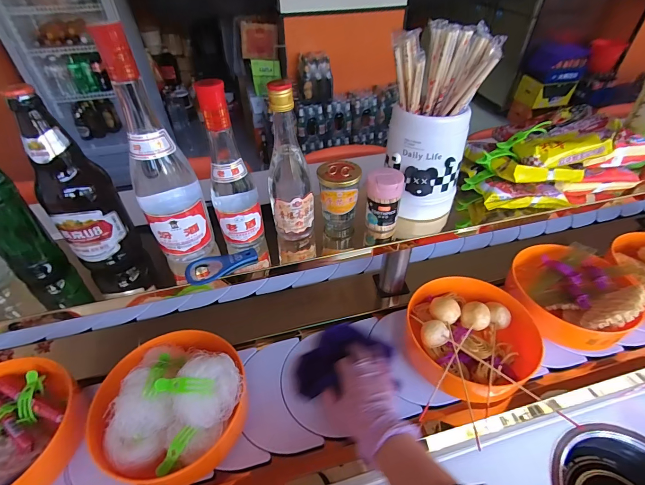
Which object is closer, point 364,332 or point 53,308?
point 53,308

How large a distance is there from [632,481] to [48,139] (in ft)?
3.102

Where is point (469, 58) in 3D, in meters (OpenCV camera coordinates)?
(0.180, -0.225, 0.412)

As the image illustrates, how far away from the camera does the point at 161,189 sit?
15.78 inches

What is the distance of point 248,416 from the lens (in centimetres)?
50.5

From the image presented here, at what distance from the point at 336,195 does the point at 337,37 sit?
2.331 metres

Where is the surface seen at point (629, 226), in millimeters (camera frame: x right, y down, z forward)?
(716, -37, 785)

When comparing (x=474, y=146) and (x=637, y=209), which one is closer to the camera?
(x=474, y=146)

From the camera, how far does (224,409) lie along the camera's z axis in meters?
0.431

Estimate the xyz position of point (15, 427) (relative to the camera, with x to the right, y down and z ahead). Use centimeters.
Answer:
(-40.6, 24.4, 44.5)

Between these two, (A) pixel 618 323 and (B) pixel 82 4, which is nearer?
(A) pixel 618 323

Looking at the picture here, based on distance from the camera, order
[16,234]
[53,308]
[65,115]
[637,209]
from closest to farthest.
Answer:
[16,234]
[53,308]
[637,209]
[65,115]

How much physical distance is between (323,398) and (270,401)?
0.086m

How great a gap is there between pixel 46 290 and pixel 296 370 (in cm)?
36.9

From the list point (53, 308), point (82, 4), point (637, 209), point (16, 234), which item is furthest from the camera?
point (82, 4)

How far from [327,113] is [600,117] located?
6.817ft

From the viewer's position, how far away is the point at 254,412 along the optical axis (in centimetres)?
51.1

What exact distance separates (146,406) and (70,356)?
200.8 centimetres

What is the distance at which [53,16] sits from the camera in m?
1.981

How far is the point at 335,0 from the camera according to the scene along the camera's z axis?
86.56 inches

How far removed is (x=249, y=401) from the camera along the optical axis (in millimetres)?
521

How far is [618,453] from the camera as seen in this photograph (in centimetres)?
56.2

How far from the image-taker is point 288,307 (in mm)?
670
